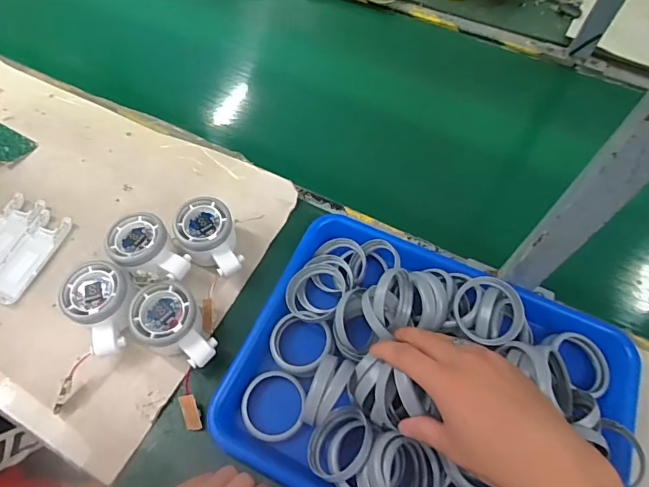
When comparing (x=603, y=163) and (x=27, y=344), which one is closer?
(x=603, y=163)

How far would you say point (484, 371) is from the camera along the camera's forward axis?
0.305 metres

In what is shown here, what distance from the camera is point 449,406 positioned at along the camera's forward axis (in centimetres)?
30.4

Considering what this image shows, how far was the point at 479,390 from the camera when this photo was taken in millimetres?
295

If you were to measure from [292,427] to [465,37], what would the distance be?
1.999 feet

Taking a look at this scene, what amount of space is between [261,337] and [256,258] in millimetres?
93

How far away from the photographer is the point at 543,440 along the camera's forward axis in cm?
27.1

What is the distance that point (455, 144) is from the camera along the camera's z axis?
0.769 m

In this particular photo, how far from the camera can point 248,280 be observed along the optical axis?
18.76 inches

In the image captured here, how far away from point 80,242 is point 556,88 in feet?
2.219

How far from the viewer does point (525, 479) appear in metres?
0.273

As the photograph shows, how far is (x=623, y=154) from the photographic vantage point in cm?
29.3

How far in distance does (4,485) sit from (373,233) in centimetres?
85.7

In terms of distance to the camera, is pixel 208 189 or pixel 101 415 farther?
pixel 208 189

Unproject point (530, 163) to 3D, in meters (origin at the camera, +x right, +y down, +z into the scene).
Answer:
(0.325, -0.129, 0.718)

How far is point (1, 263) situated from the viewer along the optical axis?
45.5cm

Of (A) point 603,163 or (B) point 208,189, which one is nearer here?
(A) point 603,163

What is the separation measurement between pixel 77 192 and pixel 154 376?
9.26 inches

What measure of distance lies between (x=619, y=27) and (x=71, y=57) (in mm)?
1333

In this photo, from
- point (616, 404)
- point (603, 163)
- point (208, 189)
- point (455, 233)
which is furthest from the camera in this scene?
point (455, 233)

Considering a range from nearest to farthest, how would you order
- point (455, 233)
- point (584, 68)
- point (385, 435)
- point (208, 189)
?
point (385, 435) → point (208, 189) → point (584, 68) → point (455, 233)

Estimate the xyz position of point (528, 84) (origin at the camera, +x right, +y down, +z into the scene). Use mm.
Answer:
(311, -245, 682)

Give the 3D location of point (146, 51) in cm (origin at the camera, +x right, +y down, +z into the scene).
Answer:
(-43.9, -47.4, 106.0)
